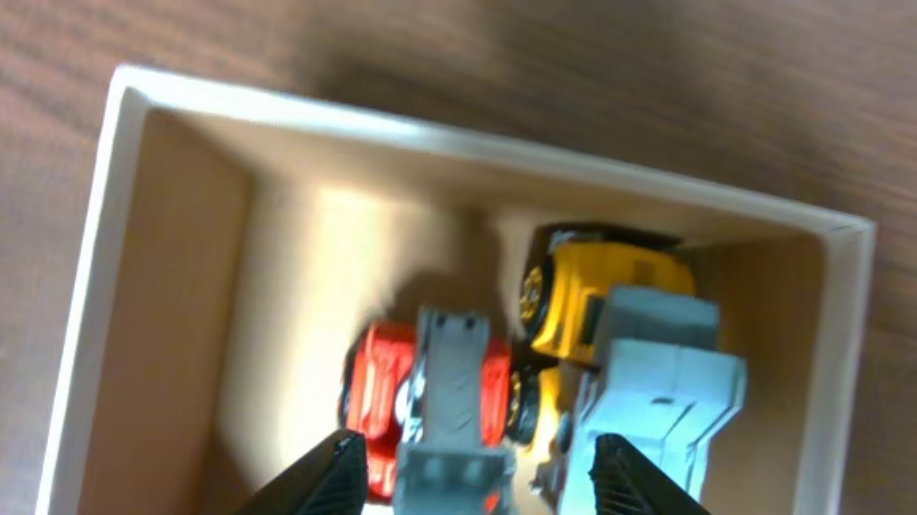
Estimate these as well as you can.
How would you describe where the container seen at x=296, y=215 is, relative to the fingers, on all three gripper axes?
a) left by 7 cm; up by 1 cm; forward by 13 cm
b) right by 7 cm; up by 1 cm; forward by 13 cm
a
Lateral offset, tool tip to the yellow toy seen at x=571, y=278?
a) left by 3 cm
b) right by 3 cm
b
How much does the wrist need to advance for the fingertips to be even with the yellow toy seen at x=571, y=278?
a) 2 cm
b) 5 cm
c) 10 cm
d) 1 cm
c
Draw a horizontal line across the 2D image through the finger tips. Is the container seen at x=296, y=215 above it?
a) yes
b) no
a
